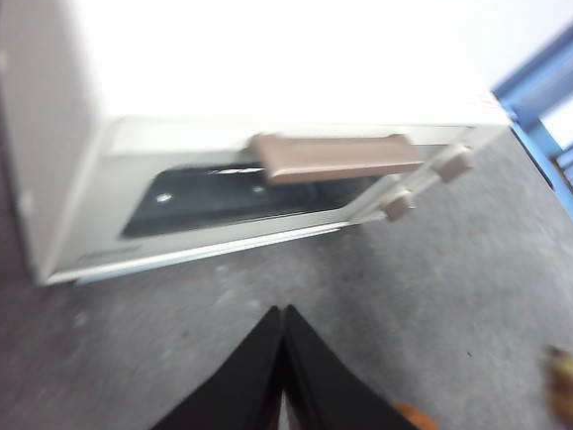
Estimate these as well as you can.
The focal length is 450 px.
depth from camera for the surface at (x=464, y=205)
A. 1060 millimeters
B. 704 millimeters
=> B
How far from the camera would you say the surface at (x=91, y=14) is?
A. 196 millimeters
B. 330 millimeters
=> A
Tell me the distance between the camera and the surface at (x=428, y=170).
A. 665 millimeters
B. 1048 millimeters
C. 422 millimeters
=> C
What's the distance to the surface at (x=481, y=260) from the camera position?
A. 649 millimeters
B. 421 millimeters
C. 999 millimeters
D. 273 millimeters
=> A
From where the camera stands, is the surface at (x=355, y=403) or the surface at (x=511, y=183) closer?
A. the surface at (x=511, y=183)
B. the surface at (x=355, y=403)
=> B
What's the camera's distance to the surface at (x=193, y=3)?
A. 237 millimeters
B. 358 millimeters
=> A
